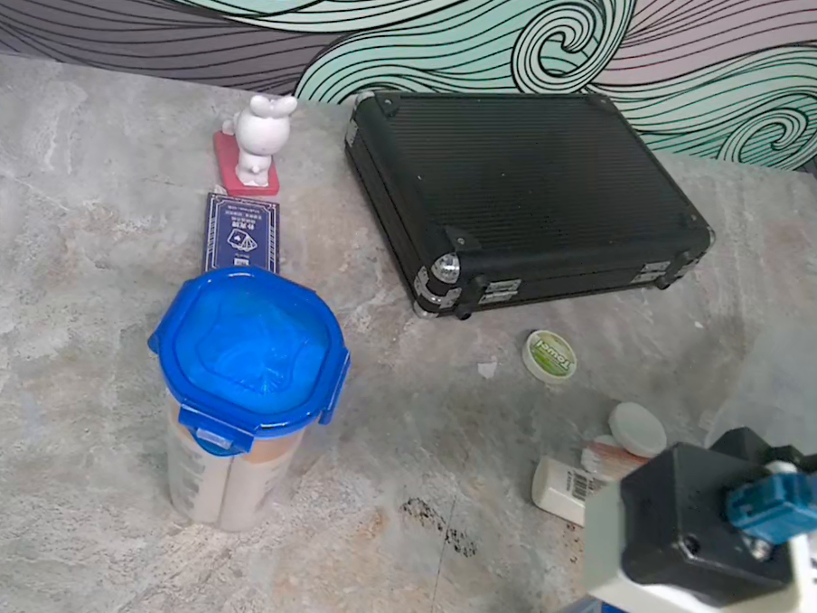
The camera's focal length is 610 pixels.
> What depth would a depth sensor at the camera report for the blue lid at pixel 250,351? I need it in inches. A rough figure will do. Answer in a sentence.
It's roughly 11 inches from the lens.
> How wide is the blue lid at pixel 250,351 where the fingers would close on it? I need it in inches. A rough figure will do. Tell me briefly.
Around 3 inches across.
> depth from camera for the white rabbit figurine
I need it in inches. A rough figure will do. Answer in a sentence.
That's 19 inches.
